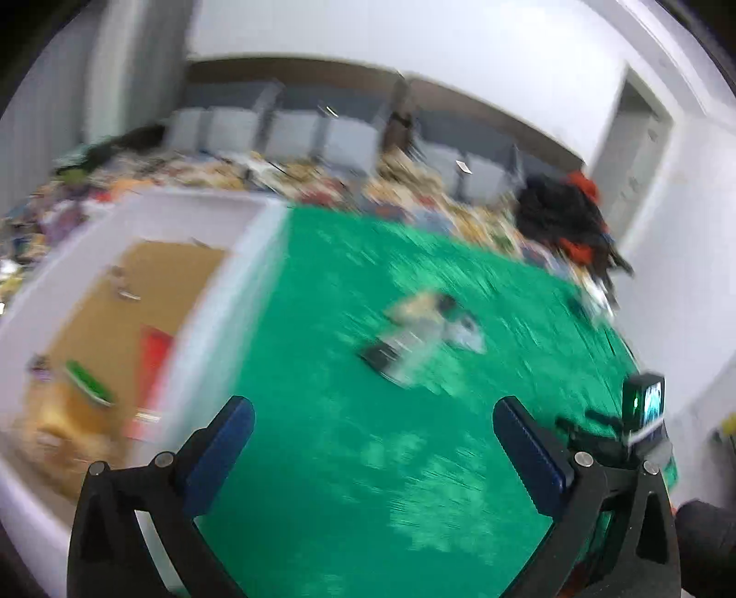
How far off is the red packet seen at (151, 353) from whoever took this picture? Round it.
about 10 in

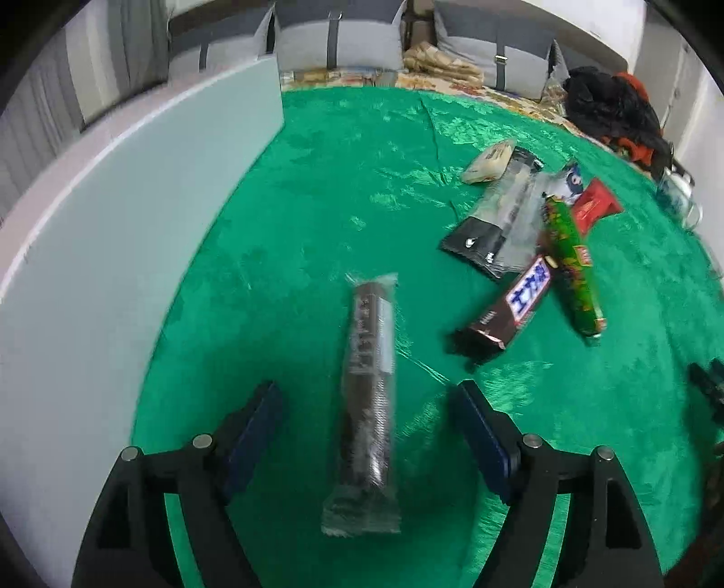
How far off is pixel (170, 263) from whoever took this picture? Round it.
about 5 in

